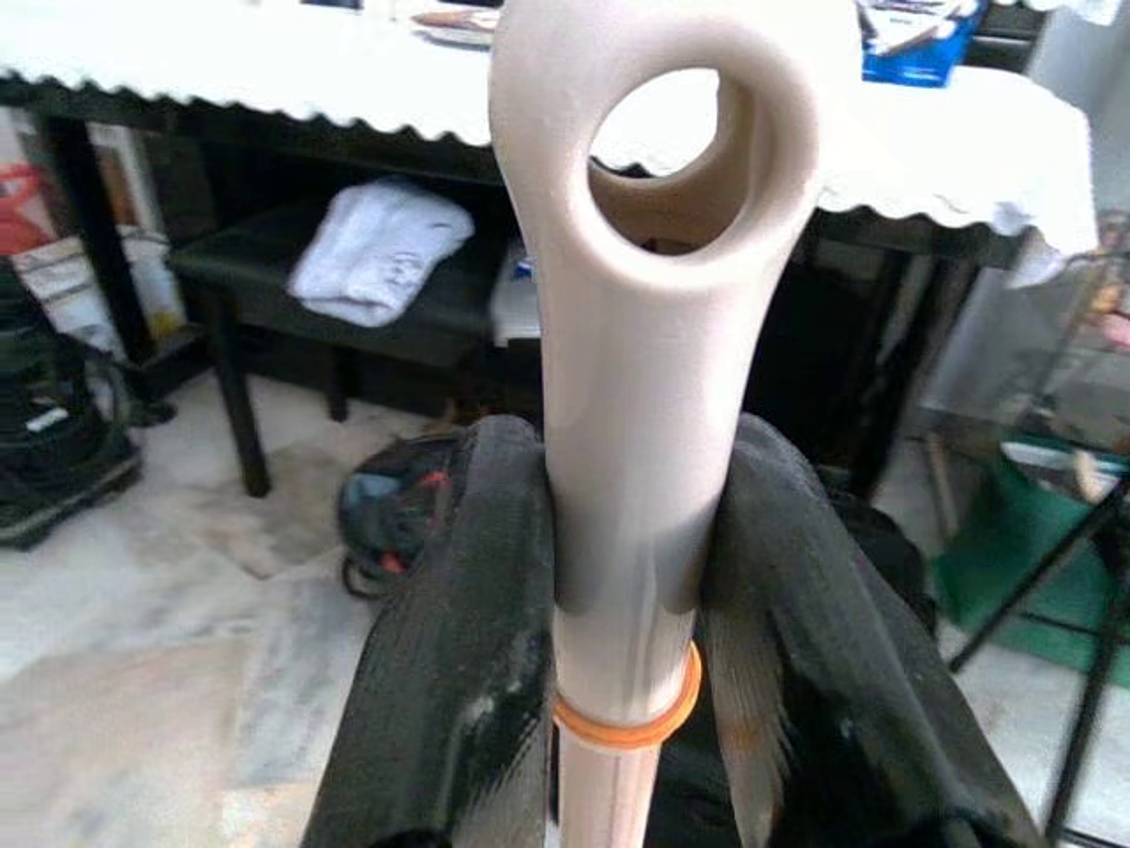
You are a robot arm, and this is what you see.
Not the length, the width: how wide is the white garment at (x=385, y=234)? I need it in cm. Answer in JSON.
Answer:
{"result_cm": 21.3}
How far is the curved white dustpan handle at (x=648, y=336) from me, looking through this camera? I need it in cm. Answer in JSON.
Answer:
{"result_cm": 6.4}
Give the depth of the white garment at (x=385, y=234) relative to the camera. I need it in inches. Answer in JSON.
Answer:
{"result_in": 35.8}
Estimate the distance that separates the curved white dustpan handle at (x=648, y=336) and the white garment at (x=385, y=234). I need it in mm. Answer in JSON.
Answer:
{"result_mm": 910}
